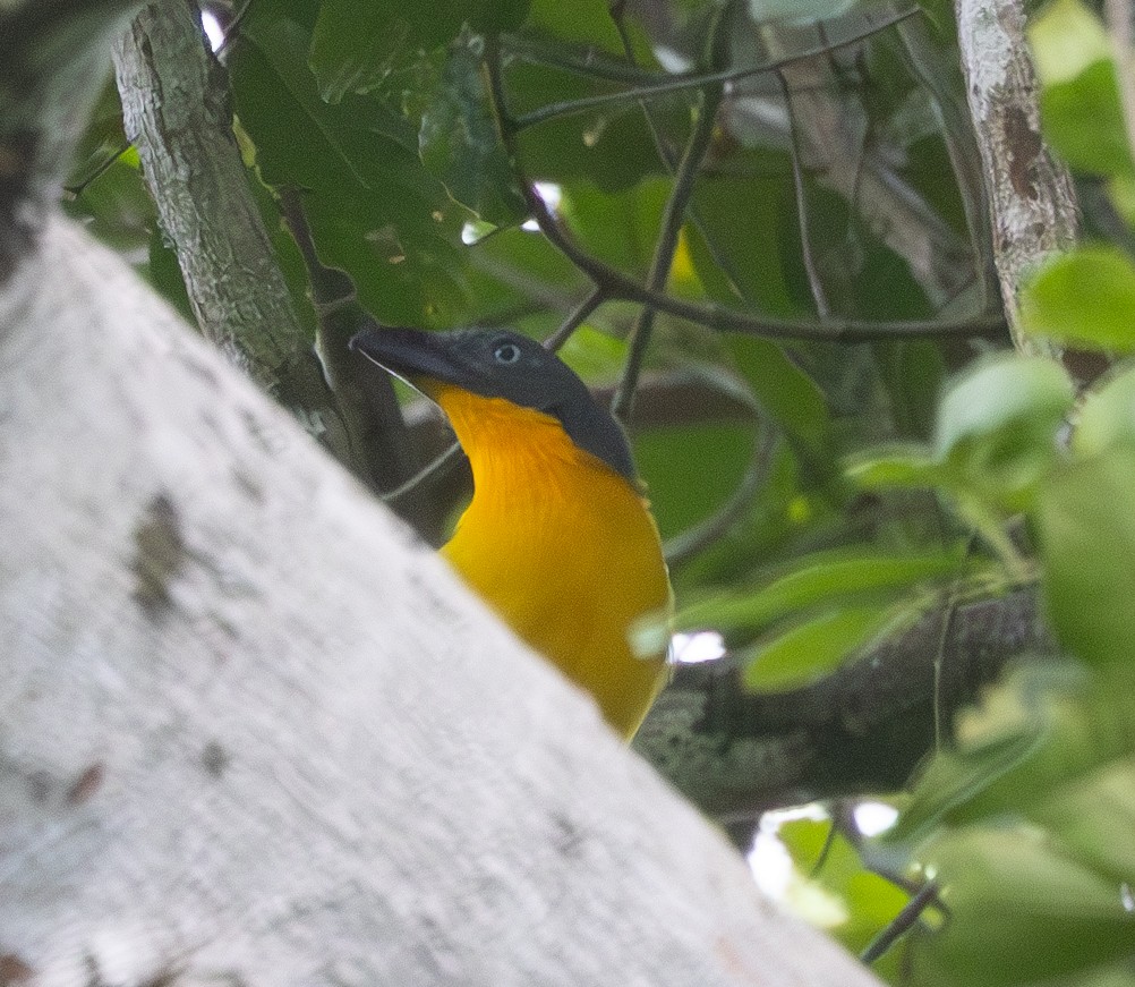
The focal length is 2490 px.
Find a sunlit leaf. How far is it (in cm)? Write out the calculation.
Position in the image: (817, 587)
Edges: (676, 621), (956, 555)
Size in pixels = sqrt((956 - 676)^2 + (621 - 555)^2) = 288 px
Physical size ≈ 5.8 cm
Depth = focal length * physical size / size in pixels = 2490 * 5.8 / 288 = 50.1 cm
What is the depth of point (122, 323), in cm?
51.8
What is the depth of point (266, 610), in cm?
51.9
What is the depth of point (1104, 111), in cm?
49.0
